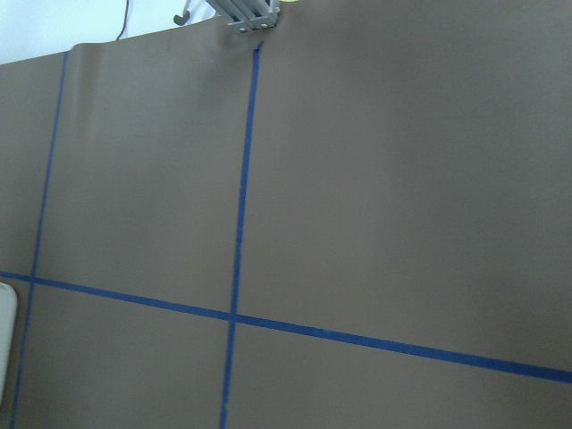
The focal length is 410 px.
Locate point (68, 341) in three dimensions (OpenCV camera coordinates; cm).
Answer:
(-33.2, 19.6, 62.7)

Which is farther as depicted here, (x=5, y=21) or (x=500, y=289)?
(x=5, y=21)

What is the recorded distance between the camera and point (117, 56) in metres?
0.66

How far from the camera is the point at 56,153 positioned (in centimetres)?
70.1

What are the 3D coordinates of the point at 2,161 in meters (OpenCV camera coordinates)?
(-0.534, -0.097, 0.772)

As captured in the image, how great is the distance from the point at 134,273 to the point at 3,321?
0.31 metres

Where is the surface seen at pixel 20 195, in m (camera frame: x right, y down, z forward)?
(-0.474, -0.032, 0.732)

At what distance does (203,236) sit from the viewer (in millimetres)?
541

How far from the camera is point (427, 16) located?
44.8 centimetres

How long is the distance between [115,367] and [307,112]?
436 mm

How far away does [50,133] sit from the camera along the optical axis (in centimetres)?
71.7

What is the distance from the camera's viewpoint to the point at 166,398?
0.53 m

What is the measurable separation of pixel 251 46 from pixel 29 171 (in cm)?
47.2

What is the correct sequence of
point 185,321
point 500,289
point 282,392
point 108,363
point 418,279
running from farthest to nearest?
point 108,363 → point 185,321 → point 282,392 → point 418,279 → point 500,289

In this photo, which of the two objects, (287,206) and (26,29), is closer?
(287,206)

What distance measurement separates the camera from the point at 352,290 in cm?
44.3

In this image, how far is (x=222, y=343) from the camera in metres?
0.51

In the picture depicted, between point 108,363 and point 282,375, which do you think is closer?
point 282,375

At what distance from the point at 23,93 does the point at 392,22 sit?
0.68 m

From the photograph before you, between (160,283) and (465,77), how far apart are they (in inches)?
17.61

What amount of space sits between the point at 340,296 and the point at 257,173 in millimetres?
182

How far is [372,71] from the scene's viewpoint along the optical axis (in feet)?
1.53

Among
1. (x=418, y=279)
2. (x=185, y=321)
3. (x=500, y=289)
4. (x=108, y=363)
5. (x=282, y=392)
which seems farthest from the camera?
(x=108, y=363)
